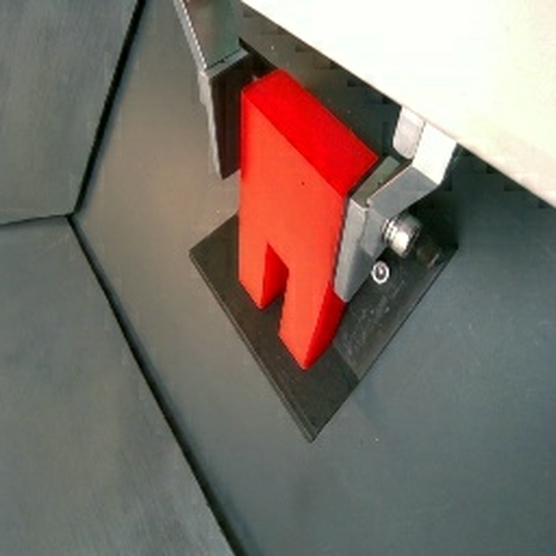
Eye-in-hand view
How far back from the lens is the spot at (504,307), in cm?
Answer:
16.6 centimetres.
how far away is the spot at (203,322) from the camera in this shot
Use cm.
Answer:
27.5 centimetres.
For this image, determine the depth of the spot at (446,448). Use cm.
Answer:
18.3 centimetres.
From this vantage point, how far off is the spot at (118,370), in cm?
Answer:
30.7 centimetres.
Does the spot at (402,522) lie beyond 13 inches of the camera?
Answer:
Nope.
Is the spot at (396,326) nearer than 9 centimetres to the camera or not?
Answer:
Nope.
